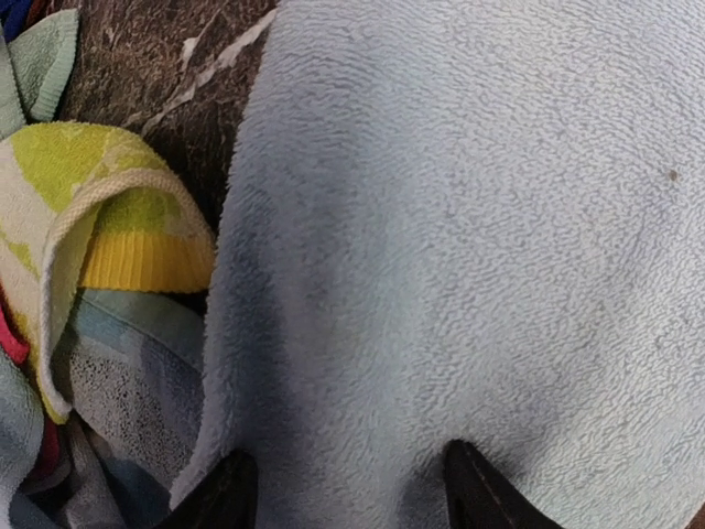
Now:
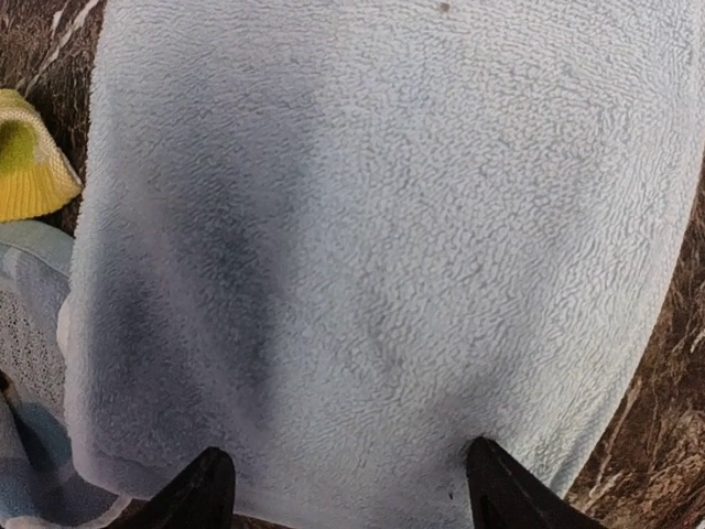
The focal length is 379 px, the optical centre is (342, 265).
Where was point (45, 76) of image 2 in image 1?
[174, 118]
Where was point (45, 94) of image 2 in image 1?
[174, 141]
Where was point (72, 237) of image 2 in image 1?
[210, 320]
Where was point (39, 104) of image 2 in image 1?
[164, 152]
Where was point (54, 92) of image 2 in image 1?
[189, 142]
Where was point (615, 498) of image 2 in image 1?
out of view
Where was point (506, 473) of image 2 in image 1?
on the gripper
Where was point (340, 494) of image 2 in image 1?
out of view
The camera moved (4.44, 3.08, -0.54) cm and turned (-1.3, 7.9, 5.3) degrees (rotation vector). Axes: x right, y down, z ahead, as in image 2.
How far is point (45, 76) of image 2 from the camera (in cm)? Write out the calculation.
In image 1: (174, 118)
Lens distortion: too large to triangulate
Estimated depth: about 10.5 cm
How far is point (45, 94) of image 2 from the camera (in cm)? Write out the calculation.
In image 1: (174, 141)
Lens distortion: too large to triangulate
Estimated depth: about 10.7 cm
